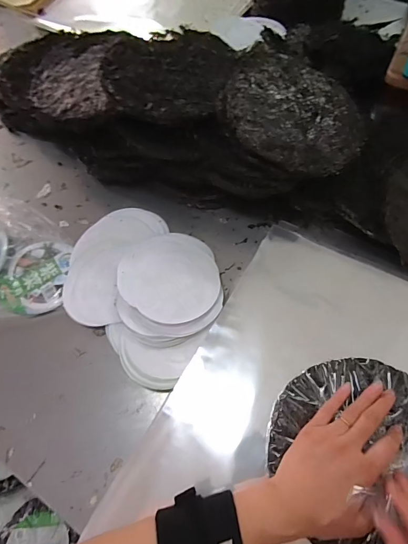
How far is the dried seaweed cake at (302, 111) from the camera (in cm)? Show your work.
Edge pixels: (228, 80), (360, 150)
Physical size ≈ 21.3 cm
Size in pixels = √((360 − 228)² + (150 − 80)²) = 149 px
Focal length ≈ 350 px
Distance = focal length × physical size ÷ size in pixels = 350 × 21.3 ÷ 149 = 50.0 cm
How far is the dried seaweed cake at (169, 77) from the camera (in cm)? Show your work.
Edge pixels: (99, 70), (233, 70)
Physical size ≈ 19.6 cm
Size in pixels = 233 − 99 = 134 px
Distance = focal length × physical size ÷ size in pixels = 350 × 19.6 ÷ 134 = 51.2 cm
